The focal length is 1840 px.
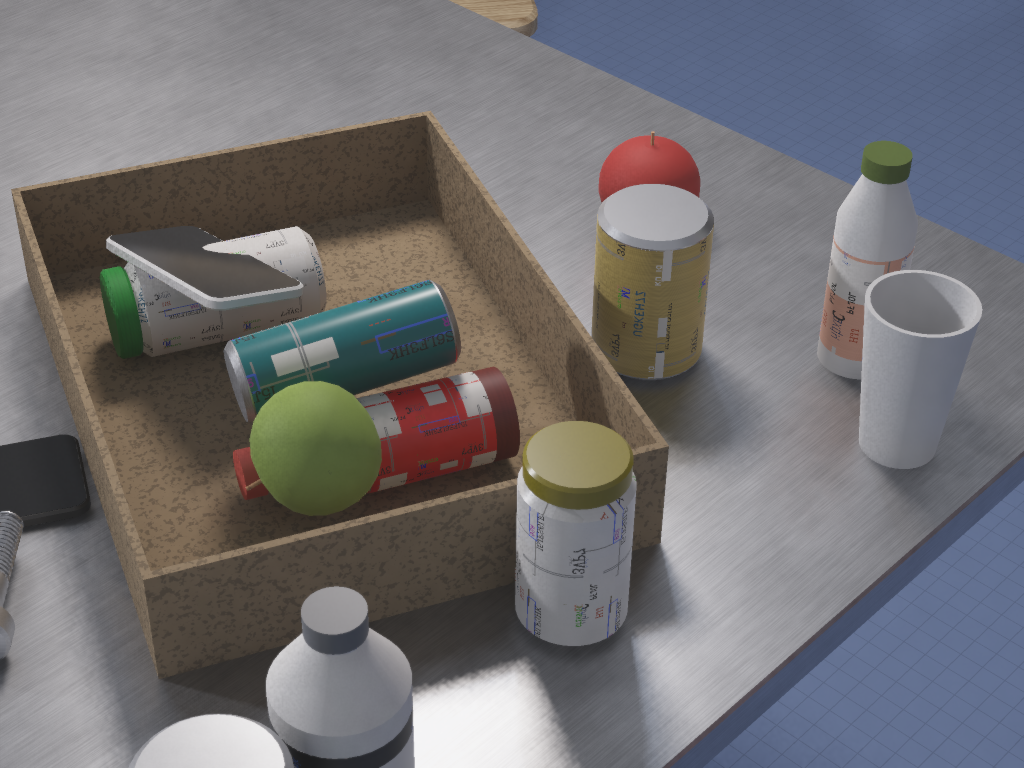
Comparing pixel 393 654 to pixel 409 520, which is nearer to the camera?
pixel 393 654

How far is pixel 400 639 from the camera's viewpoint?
1020 mm

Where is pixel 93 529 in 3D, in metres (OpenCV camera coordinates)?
(-0.247, 0.086, 1.086)

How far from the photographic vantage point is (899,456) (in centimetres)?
113.0

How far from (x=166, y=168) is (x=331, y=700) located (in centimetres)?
55.1

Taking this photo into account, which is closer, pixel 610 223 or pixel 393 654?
pixel 393 654

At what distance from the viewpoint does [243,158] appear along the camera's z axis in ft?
4.22

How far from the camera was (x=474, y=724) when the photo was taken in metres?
0.97

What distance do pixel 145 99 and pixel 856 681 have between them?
38.65 inches

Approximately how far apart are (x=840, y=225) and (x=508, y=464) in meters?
0.26

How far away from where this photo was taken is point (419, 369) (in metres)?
1.10

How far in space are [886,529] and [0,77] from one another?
837mm

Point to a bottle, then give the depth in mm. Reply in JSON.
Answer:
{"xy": [342, 689], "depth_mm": 827}

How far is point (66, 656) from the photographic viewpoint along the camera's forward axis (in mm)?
1007

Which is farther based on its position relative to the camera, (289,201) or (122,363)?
(289,201)

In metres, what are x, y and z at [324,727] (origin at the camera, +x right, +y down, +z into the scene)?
(-0.084, 0.155, 0.828)

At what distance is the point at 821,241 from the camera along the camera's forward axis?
4.378 feet

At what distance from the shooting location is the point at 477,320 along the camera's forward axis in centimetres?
124.9
